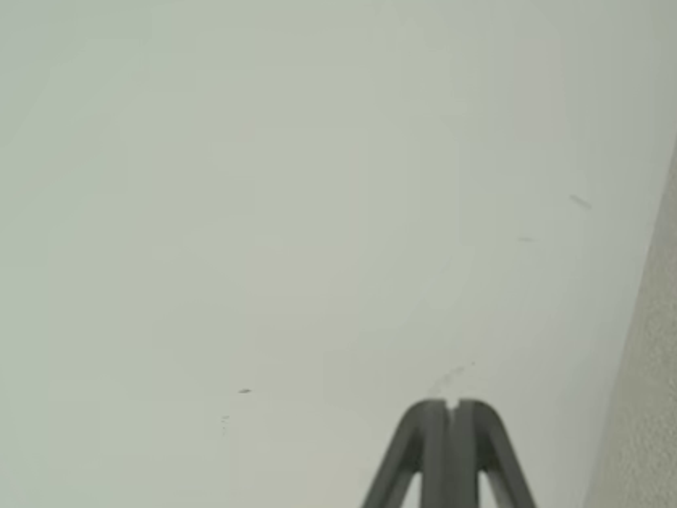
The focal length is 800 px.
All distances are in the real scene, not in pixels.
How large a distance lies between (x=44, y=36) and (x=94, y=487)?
32.7 cm

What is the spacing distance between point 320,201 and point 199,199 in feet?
0.264

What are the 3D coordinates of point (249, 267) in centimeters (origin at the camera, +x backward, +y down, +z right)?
(-56.9, 1.1, -6.2)

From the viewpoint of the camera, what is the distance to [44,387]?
605 mm

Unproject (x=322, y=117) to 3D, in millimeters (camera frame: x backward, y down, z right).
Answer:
(-537, -88, -11)

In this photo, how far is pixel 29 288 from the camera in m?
0.584

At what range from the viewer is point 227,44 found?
52.9 cm

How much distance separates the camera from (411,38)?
20.30 inches

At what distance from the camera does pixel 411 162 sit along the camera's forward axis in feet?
1.772

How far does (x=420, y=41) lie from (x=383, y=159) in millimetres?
80

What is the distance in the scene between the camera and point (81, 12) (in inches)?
20.88

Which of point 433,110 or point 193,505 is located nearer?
point 433,110

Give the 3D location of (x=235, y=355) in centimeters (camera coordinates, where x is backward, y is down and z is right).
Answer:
(-58.9, 7.4, -7.5)

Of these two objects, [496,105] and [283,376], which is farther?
[283,376]

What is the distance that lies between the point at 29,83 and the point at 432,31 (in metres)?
0.258

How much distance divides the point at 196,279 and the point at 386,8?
0.223 meters

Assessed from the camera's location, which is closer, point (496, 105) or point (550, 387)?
point (496, 105)

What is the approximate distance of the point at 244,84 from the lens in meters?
0.537

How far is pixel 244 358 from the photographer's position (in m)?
0.589

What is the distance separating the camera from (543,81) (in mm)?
517

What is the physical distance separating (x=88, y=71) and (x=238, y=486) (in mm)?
314
